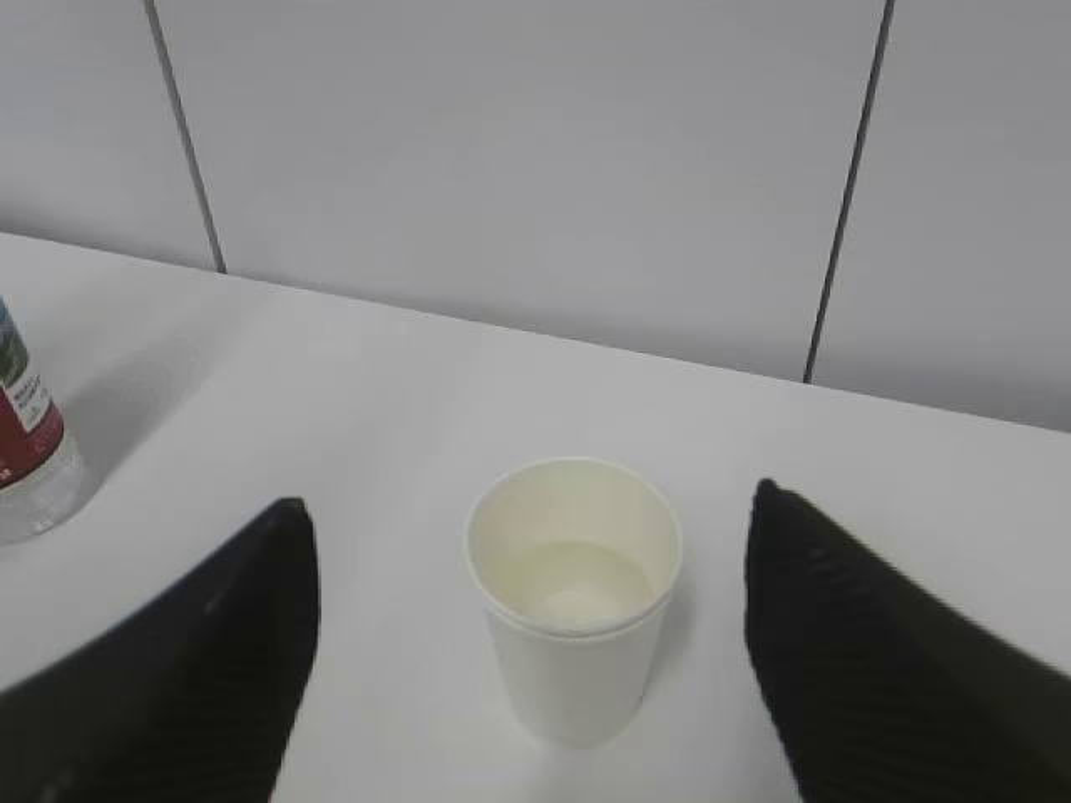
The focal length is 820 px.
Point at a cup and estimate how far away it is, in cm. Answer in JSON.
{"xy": [571, 542], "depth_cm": 32.3}
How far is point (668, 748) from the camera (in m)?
0.308
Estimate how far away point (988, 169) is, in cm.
38.5
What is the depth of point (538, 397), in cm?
46.7
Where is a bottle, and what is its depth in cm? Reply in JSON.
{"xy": [42, 469], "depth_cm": 38.7}
